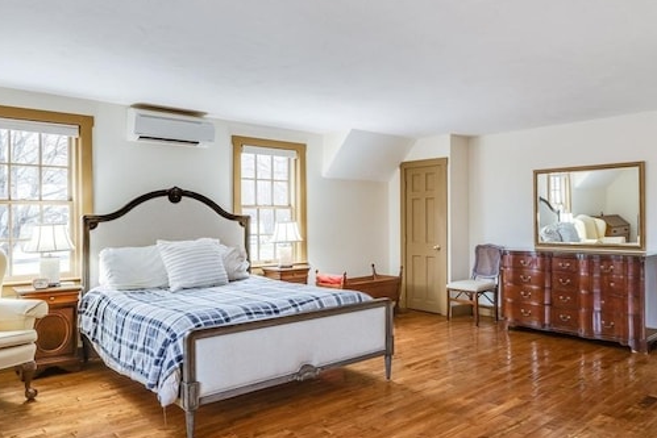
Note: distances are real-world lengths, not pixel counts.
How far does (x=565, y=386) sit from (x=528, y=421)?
0.81 meters

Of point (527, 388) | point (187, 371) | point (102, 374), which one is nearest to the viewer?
point (187, 371)

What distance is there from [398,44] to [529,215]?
3531mm

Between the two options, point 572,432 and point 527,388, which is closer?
point 572,432

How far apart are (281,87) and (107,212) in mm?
2048

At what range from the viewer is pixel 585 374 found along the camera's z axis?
3824 mm

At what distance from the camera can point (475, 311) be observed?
18.8ft

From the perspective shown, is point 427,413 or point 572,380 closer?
point 427,413

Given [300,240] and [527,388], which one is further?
[300,240]

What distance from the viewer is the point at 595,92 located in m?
4.11

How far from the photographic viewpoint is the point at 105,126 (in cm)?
477

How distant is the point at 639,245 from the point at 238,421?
13.7 ft

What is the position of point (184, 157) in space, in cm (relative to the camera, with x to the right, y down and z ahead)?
(-145, -63, 522)

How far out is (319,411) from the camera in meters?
3.25

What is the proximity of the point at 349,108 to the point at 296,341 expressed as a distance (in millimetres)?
2421

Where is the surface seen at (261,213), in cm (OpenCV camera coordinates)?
(-77, -6, 586)

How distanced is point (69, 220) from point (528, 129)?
4937 millimetres

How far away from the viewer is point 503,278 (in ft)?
18.1

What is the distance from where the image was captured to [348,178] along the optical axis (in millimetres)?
6534

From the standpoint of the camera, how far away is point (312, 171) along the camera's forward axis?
621cm

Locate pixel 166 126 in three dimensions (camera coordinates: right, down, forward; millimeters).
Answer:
(-1532, -877, 4888)

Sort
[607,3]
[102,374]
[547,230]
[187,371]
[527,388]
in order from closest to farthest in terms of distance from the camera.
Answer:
[607,3], [187,371], [527,388], [102,374], [547,230]

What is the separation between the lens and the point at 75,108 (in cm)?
461
